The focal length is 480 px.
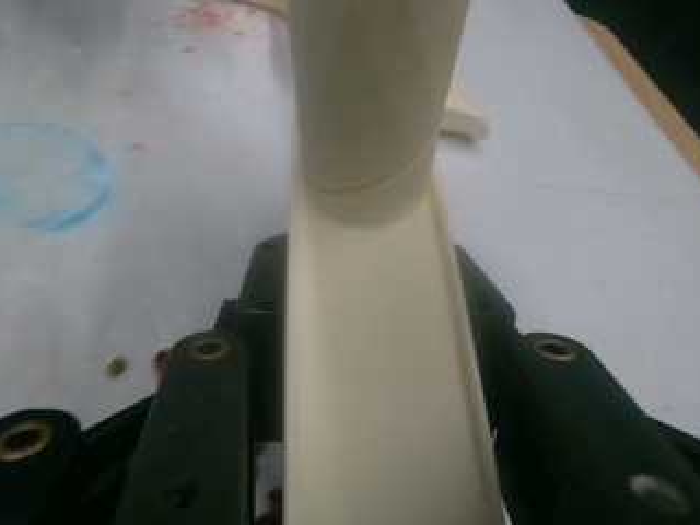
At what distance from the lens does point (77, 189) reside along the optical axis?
0.153 metres

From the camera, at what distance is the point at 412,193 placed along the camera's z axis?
0.312 ft

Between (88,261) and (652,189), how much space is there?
0.317 meters

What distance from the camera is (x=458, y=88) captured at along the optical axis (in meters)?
0.279

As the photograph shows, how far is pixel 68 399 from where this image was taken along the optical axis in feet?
0.388

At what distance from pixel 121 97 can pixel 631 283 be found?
248 mm

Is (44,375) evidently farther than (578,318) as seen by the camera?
No

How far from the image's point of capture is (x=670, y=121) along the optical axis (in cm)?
38.9

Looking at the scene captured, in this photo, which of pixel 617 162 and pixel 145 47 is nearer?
pixel 145 47

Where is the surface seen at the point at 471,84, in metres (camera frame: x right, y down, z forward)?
(0.074, -0.109, 0.295)

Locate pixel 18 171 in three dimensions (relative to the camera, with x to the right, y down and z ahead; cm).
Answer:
(-10.9, -3.0, 14.8)

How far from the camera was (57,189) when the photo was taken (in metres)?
0.150

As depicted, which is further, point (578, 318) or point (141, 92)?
point (578, 318)

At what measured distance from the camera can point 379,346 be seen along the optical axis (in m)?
0.078

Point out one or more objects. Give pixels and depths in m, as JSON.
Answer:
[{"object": "cream brush", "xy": [368, 272], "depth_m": 0.087}]

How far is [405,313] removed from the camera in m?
0.081

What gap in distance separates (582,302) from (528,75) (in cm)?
18.3

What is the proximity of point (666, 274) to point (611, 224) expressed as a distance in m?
0.037
